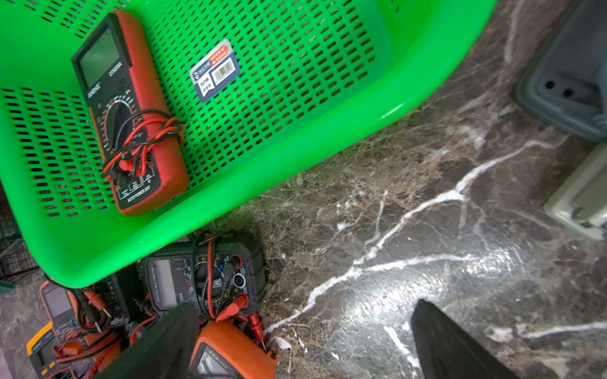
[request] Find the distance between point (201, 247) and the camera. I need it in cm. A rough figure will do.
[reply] Roughly 22cm from the viewpoint.
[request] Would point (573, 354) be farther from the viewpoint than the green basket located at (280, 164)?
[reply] yes
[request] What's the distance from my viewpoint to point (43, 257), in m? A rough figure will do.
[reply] Maybe 0.21m.
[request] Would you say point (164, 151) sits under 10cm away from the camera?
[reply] no
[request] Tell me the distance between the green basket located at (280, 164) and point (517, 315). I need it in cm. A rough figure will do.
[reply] About 20cm, straight-line.
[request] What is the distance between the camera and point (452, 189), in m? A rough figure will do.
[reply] Around 0.17m.
